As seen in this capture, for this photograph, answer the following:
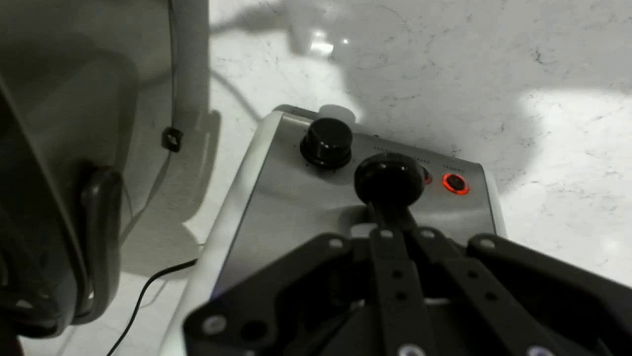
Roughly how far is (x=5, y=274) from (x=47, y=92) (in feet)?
0.27

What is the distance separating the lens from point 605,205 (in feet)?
0.89

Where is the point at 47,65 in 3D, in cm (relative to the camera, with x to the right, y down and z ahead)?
(-8.0, -3.3, 10.7)

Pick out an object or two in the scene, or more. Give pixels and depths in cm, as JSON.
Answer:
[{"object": "black lever", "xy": [389, 178], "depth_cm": 16.3}]

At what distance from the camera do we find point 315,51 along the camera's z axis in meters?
0.22

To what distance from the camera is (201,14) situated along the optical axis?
0.21m

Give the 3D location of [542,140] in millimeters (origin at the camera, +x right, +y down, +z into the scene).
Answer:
(147, -26, 239)

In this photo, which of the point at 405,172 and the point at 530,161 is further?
the point at 530,161

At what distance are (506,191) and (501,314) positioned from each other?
0.22 metres

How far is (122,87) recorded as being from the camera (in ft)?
0.50

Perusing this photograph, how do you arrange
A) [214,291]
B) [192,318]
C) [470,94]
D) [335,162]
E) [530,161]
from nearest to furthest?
[192,318] → [214,291] → [335,162] → [470,94] → [530,161]

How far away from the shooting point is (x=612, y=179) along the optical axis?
25.2cm

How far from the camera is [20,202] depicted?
4.55 inches

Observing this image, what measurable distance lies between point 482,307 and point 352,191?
114mm

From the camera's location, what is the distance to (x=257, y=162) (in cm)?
19.4

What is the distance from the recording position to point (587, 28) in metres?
0.19

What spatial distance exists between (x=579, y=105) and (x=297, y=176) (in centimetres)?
17.5

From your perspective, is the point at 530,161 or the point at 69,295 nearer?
the point at 69,295
